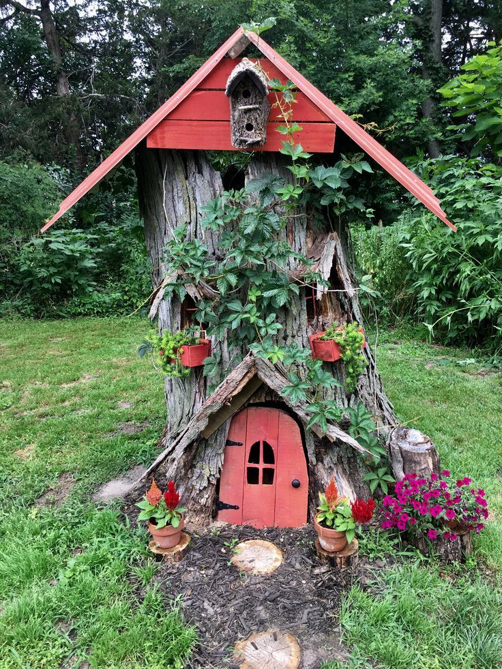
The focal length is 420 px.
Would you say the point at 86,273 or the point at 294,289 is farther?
the point at 86,273

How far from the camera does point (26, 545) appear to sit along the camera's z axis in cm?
272

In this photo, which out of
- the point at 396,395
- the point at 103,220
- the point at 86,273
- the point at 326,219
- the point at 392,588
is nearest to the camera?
the point at 392,588

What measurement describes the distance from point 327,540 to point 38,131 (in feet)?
49.0

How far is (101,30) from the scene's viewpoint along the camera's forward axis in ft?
51.5

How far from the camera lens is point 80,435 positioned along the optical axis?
440cm

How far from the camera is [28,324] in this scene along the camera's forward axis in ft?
30.0

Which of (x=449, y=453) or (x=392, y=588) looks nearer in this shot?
(x=392, y=588)

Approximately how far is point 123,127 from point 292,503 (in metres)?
15.2

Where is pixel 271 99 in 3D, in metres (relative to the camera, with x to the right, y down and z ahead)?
(0.12, -1.33, 2.39)

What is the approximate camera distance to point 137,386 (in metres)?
5.83

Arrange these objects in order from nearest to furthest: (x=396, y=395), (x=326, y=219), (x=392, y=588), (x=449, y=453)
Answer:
(x=392, y=588) → (x=326, y=219) → (x=449, y=453) → (x=396, y=395)

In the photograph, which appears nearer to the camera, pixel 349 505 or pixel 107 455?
pixel 349 505

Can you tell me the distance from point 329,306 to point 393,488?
4.36ft

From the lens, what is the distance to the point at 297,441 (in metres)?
2.80

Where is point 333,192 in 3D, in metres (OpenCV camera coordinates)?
(0.49, -0.85, 2.53)

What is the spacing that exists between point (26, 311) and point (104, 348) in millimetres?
3441

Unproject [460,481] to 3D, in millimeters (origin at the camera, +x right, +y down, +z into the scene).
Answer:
(1297, 910, 2619)

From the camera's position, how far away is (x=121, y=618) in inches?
86.6

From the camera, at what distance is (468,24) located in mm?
15094

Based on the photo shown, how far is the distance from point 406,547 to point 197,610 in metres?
1.32

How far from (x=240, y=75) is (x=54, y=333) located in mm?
7523

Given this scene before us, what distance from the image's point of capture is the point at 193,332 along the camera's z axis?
9.51ft
